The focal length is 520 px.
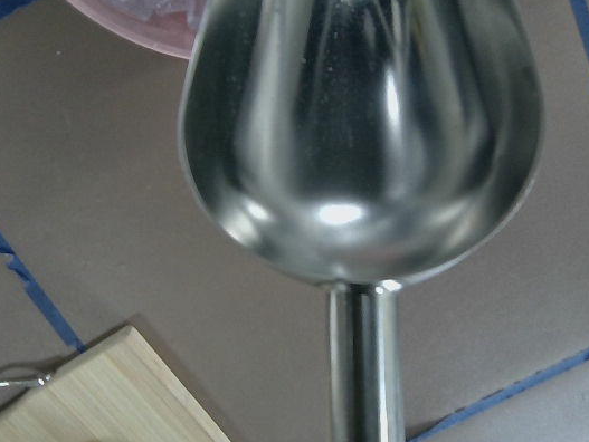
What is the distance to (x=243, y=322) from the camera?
0.36 meters

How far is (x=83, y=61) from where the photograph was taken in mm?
312

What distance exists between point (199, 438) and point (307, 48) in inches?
12.96

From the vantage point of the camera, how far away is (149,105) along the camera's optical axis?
0.32 meters

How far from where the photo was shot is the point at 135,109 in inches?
12.65

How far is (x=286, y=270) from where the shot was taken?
115 millimetres

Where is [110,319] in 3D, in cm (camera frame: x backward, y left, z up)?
(-35.9, 12.6, -6.8)

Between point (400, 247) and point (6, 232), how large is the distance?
308 millimetres

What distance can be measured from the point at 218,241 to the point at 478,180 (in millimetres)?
253

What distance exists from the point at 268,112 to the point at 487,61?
50mm

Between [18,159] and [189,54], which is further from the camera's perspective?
[18,159]

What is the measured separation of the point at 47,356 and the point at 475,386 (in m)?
0.31

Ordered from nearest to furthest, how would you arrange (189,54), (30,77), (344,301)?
(344,301), (189,54), (30,77)

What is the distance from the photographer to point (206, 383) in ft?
1.23

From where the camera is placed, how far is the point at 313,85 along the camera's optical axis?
111 mm

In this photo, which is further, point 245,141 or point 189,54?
point 189,54

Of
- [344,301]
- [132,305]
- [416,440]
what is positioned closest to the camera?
[344,301]

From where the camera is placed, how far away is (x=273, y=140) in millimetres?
112

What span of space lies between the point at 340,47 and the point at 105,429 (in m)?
0.34

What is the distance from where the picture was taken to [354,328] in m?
0.11

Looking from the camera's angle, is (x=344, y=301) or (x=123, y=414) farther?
(x=123, y=414)

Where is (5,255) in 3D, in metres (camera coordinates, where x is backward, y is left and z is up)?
(-0.341, 0.187, -0.022)

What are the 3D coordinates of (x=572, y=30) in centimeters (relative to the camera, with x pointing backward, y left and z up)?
(-32.3, -17.7, 12.2)
